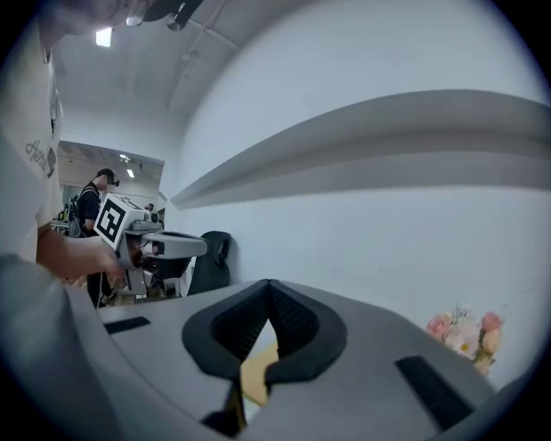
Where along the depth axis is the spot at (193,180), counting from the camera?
Around 892 millimetres.
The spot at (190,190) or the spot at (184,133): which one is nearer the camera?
Should be the spot at (190,190).
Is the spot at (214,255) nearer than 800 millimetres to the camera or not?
Yes.
